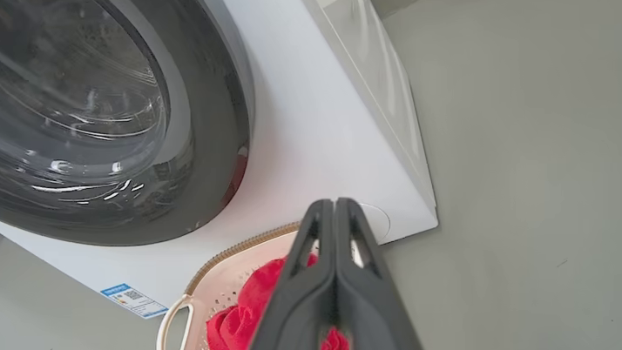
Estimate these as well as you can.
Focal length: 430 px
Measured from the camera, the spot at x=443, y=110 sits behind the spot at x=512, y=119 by 4.3 inches.
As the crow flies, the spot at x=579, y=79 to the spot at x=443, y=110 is 9.0 inches.
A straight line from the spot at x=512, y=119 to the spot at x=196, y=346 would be 23.9 inches long.
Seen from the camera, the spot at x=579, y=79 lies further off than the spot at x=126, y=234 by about 3.6 inches.
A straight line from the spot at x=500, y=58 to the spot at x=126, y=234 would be 29.0 inches long.
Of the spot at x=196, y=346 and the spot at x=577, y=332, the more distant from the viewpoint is the spot at x=196, y=346.
